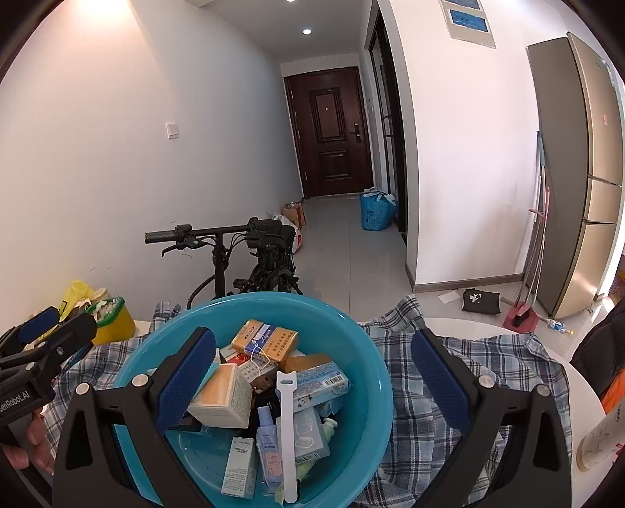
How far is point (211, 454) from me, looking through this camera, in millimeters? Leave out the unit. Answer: 215
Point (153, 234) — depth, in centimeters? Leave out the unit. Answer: 59.6
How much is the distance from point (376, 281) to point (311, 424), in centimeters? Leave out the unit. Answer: 162.4
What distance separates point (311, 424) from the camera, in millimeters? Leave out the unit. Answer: 203
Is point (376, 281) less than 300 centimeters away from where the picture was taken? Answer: yes
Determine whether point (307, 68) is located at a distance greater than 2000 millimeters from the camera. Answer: yes
